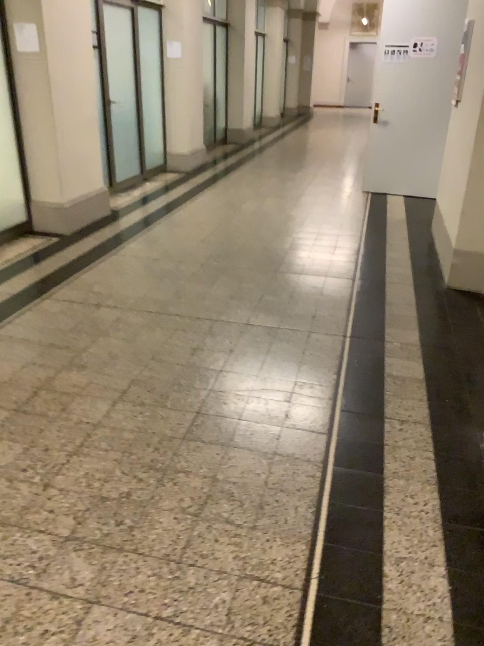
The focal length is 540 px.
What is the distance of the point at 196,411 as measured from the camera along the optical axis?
2.53 metres

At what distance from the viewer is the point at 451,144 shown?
4691mm

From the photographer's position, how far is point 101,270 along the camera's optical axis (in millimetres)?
4230

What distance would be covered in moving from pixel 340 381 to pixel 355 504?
87 centimetres

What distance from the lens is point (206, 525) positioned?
190 centimetres

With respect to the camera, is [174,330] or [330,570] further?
[174,330]

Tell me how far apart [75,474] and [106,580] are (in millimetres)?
525

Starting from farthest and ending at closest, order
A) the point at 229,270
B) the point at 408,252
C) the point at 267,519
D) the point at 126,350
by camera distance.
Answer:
1. the point at 408,252
2. the point at 229,270
3. the point at 126,350
4. the point at 267,519

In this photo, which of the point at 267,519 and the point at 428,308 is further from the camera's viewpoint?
the point at 428,308

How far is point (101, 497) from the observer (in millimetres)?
2004

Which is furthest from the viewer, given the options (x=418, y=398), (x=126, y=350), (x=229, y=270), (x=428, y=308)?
(x=229, y=270)

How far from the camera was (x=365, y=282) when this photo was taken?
408 centimetres

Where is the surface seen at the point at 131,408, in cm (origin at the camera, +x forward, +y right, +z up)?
(253, -52, -44)

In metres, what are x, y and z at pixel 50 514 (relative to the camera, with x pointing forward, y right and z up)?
(1.92, -0.68, -0.71)

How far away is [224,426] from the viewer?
243cm

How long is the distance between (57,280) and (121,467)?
7.38 ft

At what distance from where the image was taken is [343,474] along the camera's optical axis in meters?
2.15

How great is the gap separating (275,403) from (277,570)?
0.95m

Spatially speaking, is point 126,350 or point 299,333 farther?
point 299,333

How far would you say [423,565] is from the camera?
1.76m

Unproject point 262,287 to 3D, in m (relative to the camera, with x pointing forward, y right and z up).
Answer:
(3.93, 0.15, 0.21)

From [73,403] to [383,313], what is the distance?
207cm

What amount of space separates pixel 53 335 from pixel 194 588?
76.7 inches
